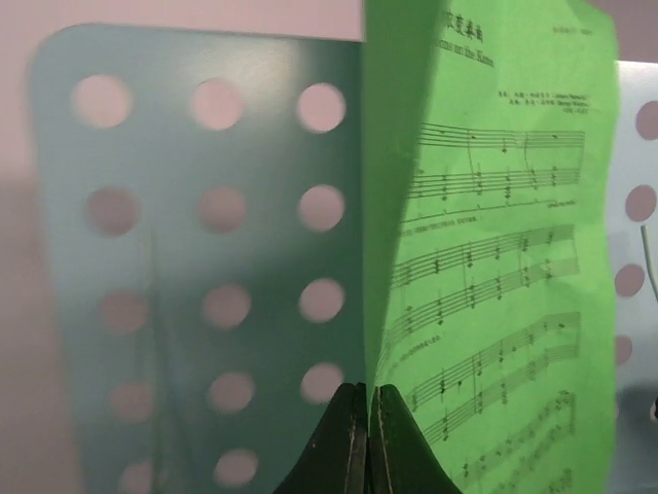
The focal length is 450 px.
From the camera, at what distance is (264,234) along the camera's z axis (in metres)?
0.197

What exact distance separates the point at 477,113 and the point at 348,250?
8.1 centimetres

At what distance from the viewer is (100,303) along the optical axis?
195 mm

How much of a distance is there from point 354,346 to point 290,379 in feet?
0.112

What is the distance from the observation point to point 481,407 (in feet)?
0.647

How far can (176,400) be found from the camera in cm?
20.9

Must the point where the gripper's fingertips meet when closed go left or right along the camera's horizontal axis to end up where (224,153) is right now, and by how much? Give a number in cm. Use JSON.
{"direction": "left", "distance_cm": 5.2}

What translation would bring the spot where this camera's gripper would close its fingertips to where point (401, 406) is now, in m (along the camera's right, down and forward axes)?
(0.004, -0.006, -0.017)

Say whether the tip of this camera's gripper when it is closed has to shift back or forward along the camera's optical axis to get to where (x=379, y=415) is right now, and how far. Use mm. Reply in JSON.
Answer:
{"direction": "back", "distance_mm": 18}

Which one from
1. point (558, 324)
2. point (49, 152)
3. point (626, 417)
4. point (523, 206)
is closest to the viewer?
point (49, 152)

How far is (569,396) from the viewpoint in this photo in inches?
9.22

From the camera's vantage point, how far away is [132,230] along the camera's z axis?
190 millimetres

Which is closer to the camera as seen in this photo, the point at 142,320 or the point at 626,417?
the point at 142,320

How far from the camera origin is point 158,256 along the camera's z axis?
7.63 inches

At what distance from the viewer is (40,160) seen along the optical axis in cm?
17.9

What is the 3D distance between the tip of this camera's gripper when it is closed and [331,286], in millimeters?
113

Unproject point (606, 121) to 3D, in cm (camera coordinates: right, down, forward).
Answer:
(13.9, -6.3, 21.2)

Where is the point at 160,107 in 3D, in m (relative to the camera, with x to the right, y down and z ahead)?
(-0.066, -0.055, 0.181)

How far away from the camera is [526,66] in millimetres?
188

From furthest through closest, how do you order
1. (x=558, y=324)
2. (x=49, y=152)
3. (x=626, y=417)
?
(x=626, y=417), (x=558, y=324), (x=49, y=152)

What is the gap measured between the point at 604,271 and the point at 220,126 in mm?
209

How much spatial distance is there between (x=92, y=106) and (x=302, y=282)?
0.110 m

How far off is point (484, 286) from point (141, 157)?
15.4 centimetres

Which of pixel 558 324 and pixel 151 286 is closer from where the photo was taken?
pixel 151 286

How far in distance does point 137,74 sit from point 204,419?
153 millimetres

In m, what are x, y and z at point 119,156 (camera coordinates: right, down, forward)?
(-0.083, -0.036, 0.183)
